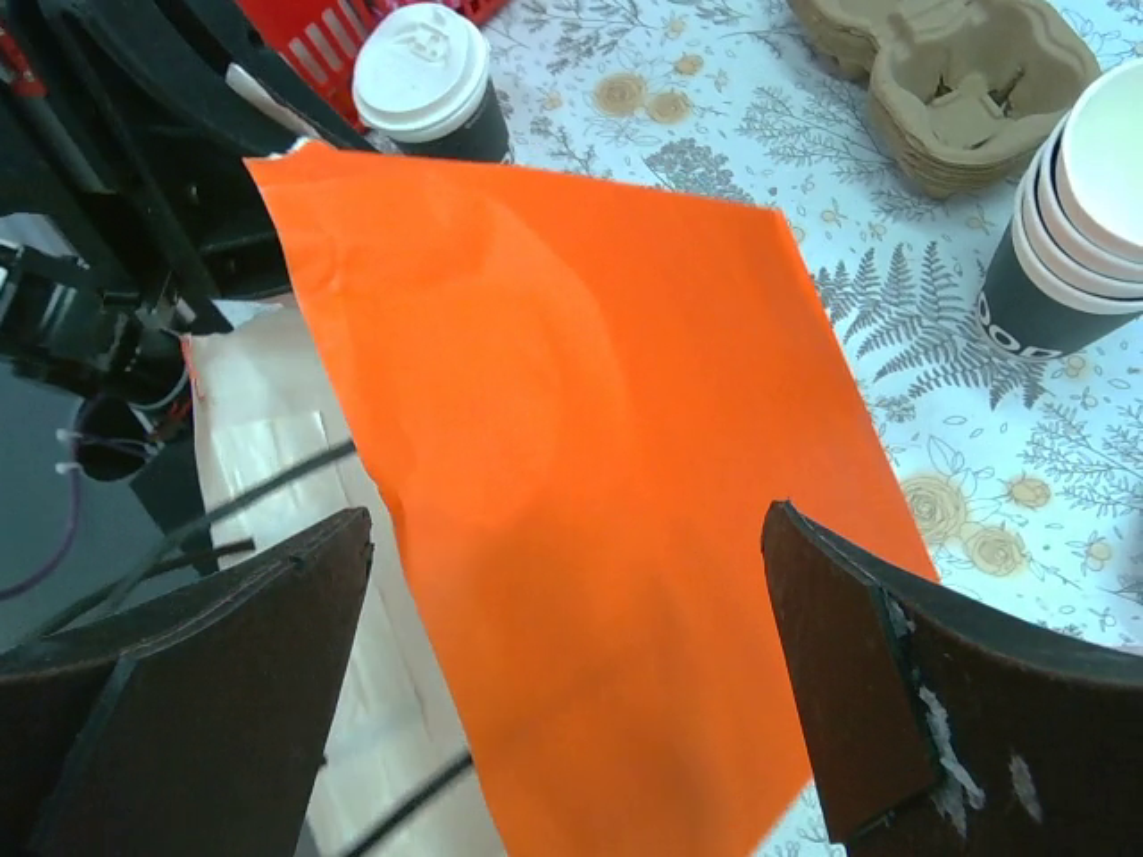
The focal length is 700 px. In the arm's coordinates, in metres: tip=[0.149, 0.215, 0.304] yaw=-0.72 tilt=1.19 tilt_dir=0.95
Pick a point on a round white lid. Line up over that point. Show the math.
Round white lid: pixel (422, 70)
Where the gripper would land: (684, 611)
Error right in the picture ~ -0.133 m
Error up in the picture ~ 0.312 m
Picture right, in the arm's axes = (cos(yaw), sin(yaw)) = (cos(-0.72), sin(-0.72)) = (0.752, -0.659)
Picture up, in the arm's axes = (-sin(yaw), cos(yaw)) = (0.659, 0.752)
Move = error right * picture right + error up * picture up = -0.133 * (0.752, -0.659) + 0.312 * (0.659, 0.752) = (0.106, 0.322) m
Target = tip + move = (0.149, 0.215) + (0.106, 0.322) = (0.255, 0.537) m
Distance to move = sqrt(0.106**2 + 0.322**2) = 0.339 m
Lined up before moving (within 0.02 m)? 0.339 >= 0.02, so no
